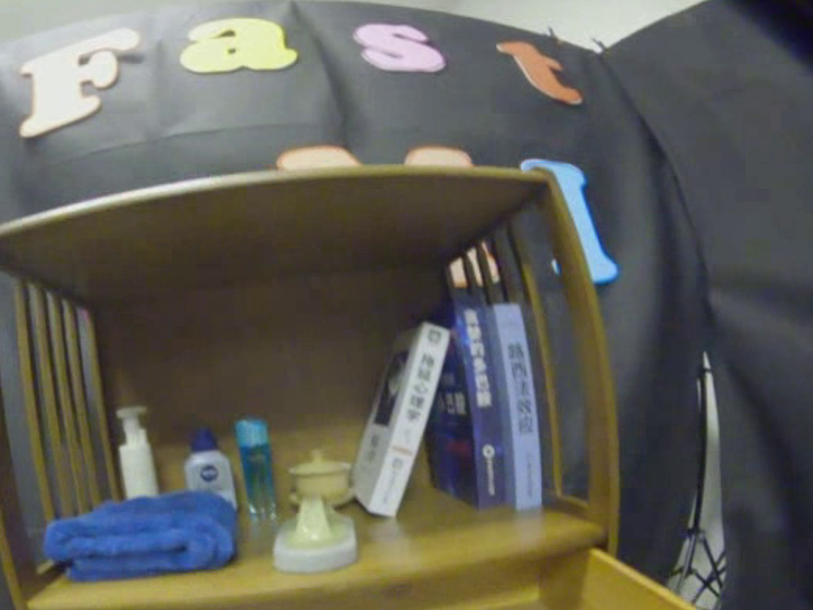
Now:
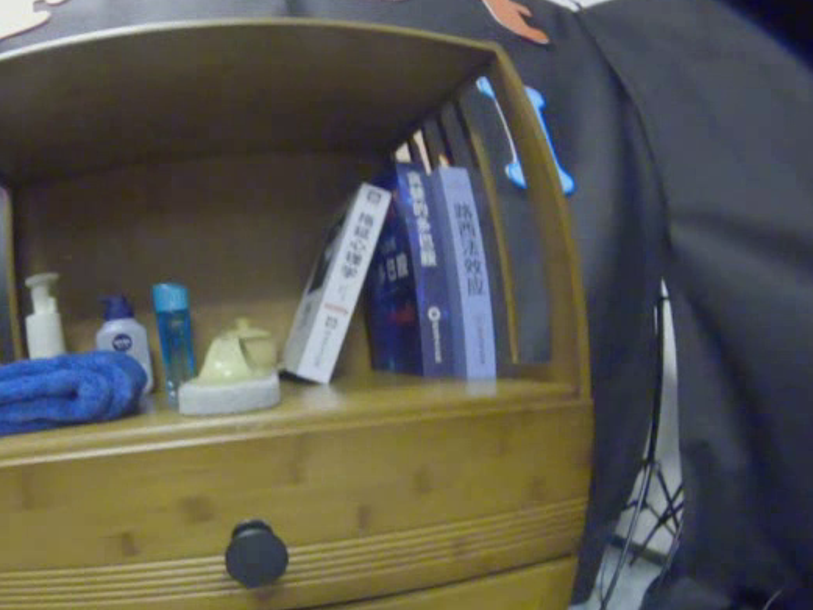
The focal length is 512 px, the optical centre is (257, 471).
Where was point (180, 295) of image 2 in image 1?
[260, 430]
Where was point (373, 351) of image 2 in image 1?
[434, 473]
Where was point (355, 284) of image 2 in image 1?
[418, 426]
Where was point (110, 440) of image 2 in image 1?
[218, 596]
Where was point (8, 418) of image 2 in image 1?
[127, 567]
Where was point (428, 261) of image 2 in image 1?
[483, 401]
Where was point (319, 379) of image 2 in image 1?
[387, 514]
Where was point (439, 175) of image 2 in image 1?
[493, 314]
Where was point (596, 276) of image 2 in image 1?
[639, 362]
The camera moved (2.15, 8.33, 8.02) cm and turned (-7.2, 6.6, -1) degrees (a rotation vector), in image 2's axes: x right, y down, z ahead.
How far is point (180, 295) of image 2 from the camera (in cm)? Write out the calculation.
In image 1: (260, 430)
Lens distortion: too large to triangulate
Depth ≈ 53.6 cm
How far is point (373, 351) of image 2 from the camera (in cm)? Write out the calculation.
In image 1: (434, 473)
Lens distortion: too large to triangulate
Depth ≈ 60.6 cm
